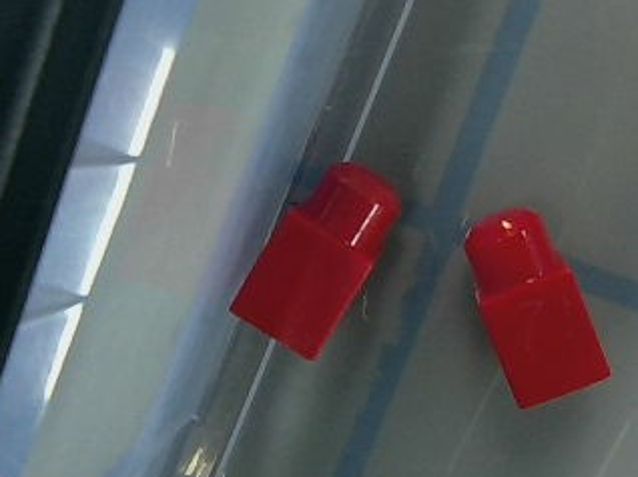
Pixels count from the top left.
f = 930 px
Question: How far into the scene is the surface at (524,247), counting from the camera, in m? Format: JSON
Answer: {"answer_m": 0.279}

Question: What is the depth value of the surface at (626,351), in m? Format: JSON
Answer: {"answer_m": 0.311}

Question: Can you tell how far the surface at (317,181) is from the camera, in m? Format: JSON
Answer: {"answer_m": 0.313}

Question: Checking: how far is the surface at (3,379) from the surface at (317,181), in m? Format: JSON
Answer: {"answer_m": 0.182}

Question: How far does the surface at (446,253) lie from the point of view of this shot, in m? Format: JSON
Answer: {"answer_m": 0.313}

